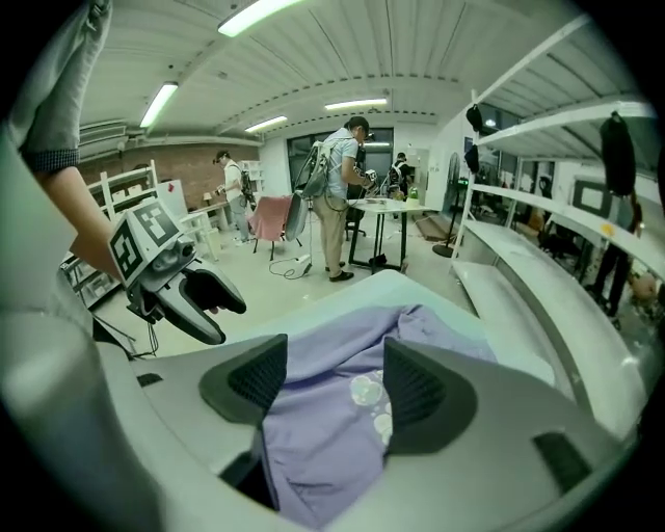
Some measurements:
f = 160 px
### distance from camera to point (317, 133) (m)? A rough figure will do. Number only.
4.0

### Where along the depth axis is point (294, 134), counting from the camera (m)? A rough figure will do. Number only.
4.0

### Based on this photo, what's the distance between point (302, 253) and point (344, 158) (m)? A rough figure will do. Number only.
1.5

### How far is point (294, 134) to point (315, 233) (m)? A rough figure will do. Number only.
3.7

